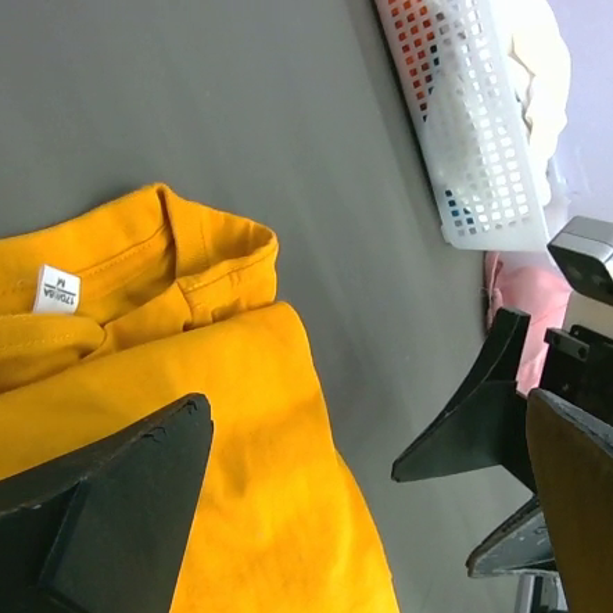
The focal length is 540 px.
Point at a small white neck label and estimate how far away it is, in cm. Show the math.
Location: (57, 297)
Edge pixels: (38, 288), (79, 295)
Apparent size = √((79 - 38)² + (295 - 288)²) = 42 px
Actual size ≈ 1.3 cm
Depth = focal length · actual size / apparent size = 540 · 1.3 / 42 = 16.7 cm
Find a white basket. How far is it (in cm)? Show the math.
Location: (448, 54)
Edge pixels: (418, 133), (520, 113)
Apparent size = √((520 - 418)² + (133 - 113)²) = 104 px
Actual size ≈ 9.6 cm
Depth = focal length · actual size / apparent size = 540 · 9.6 / 104 = 49.8 cm
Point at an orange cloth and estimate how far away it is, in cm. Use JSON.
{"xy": [286, 583], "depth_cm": 20.2}
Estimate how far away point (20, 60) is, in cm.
18.2
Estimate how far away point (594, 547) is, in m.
0.102
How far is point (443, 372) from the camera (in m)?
0.495
